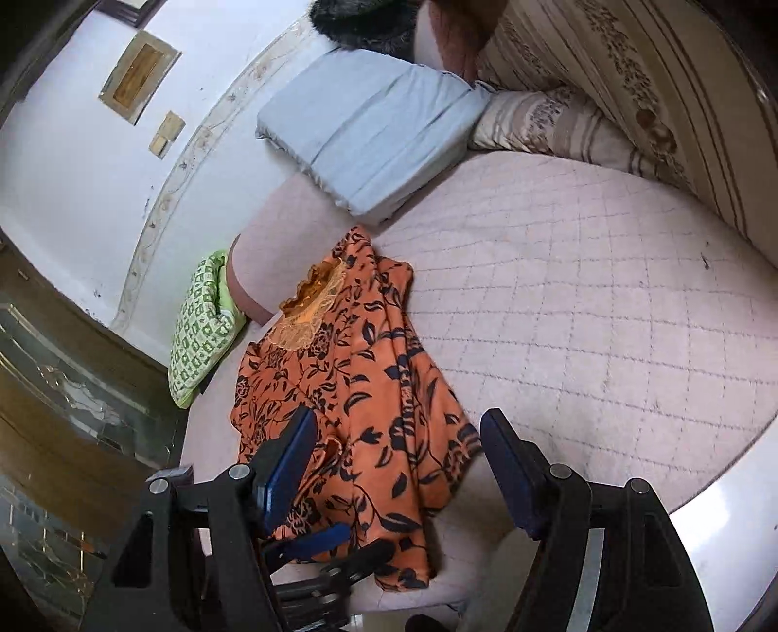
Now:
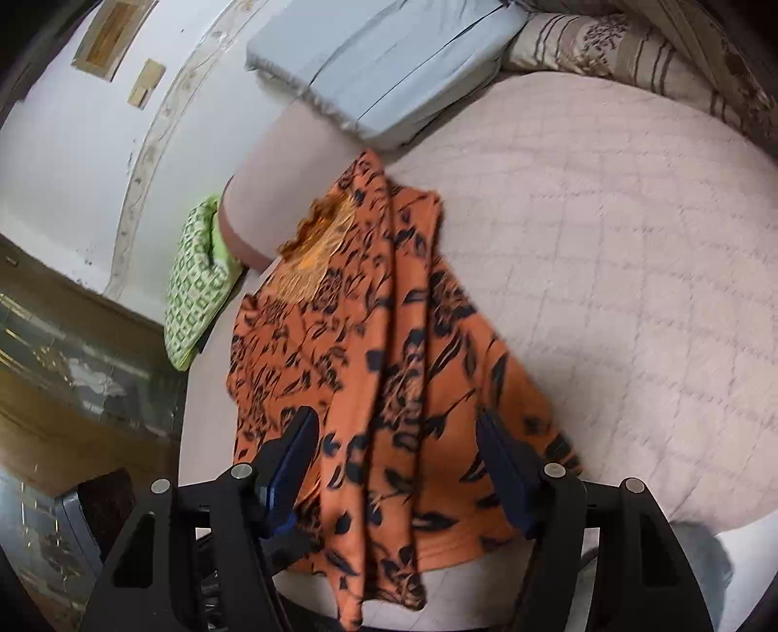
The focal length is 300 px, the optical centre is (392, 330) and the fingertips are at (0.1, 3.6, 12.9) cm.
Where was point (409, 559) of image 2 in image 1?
[396, 557]
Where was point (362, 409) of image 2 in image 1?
[347, 432]
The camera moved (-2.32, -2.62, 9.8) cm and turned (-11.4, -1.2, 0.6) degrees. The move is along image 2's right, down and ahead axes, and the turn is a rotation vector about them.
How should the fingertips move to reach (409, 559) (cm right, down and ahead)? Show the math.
In image 1: (396, 557)
Lens distortion: too large to triangulate
Estimated depth ≈ 16.1 cm
Right of the camera ≈ 1.1 cm
Down from the camera ≈ 15.7 cm
Offset = (right, down, depth) - fingertips = (1.1, 15.7, 16.1) - (0.1, 3.6, 12.9) = (1.0, 12.1, 3.2) cm
Between the fingers? no
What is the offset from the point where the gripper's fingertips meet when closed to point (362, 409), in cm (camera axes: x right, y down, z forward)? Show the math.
In image 1: (347, 432)
Lens distortion: too large to triangulate
Estimated depth ≈ 21.3 cm
Right of the camera ≈ -2.3 cm
Down from the camera ≈ 5.7 cm
Offset = (right, down, depth) - fingertips = (-2.3, 5.7, 21.3) - (0.1, 3.6, 12.9) = (-2.4, 2.1, 8.4) cm
Between the fingers? no
